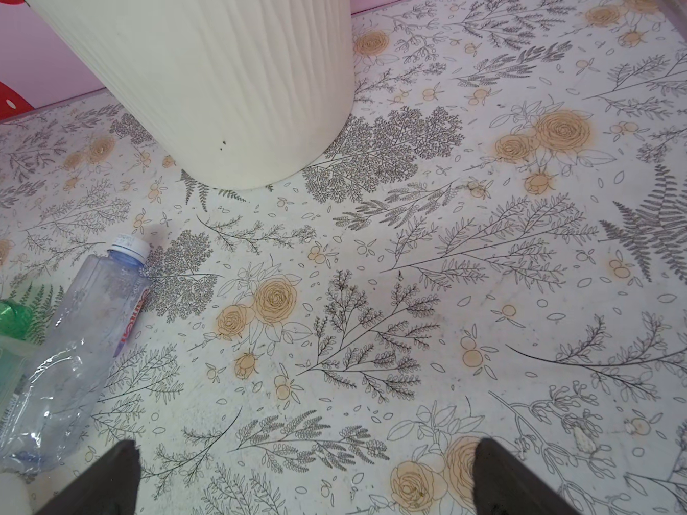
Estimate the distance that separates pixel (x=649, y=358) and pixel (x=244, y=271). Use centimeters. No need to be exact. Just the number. 29
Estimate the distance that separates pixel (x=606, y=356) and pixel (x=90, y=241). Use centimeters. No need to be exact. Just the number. 47
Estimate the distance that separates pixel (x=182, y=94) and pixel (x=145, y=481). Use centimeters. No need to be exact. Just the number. 27
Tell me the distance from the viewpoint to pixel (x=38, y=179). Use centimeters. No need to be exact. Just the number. 41
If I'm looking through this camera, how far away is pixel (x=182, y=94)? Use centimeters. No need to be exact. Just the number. 24
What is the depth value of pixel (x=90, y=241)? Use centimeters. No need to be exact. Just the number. 35
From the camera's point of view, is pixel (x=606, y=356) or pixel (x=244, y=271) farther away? pixel (x=244, y=271)
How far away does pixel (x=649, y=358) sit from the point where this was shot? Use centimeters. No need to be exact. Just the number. 24
